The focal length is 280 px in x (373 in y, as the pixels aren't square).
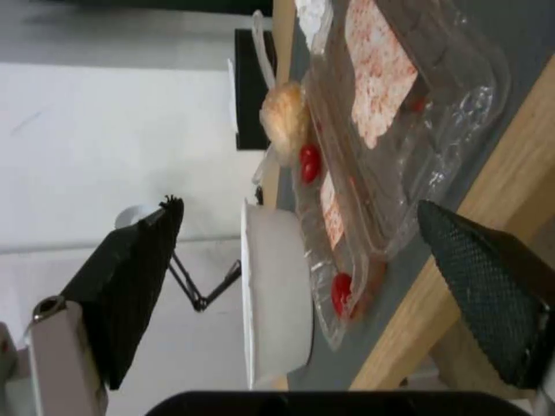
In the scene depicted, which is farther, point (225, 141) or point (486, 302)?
point (225, 141)

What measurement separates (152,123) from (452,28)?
33.06 inches

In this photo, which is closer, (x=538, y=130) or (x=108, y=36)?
(x=538, y=130)

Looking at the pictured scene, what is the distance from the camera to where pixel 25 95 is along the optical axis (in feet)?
2.410

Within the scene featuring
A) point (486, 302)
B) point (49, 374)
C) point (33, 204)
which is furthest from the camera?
point (33, 204)

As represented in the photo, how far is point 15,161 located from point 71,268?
0.383 meters

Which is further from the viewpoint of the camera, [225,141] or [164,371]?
[164,371]

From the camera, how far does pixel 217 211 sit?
42.54 inches

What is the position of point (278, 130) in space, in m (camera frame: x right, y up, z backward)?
(0.001, 0.079, -0.391)

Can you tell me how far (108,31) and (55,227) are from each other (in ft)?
1.821

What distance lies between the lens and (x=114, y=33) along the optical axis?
81.4 centimetres

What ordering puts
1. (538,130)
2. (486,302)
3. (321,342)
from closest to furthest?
(486,302) < (538,130) < (321,342)

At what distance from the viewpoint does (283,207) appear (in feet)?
1.997

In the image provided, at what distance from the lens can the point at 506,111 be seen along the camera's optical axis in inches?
4.80

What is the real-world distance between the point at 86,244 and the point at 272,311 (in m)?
0.991

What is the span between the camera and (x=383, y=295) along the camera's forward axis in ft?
0.743

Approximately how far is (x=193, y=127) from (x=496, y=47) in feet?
2.740

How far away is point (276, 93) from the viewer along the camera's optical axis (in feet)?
1.306

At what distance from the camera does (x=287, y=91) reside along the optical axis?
0.390m

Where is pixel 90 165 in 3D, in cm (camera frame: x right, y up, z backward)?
(-58.8, 9.6, -88.0)

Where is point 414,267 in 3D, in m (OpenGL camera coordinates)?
(0.092, -0.031, -0.189)

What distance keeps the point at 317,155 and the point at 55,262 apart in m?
1.160

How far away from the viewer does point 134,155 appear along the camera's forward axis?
2.916 feet
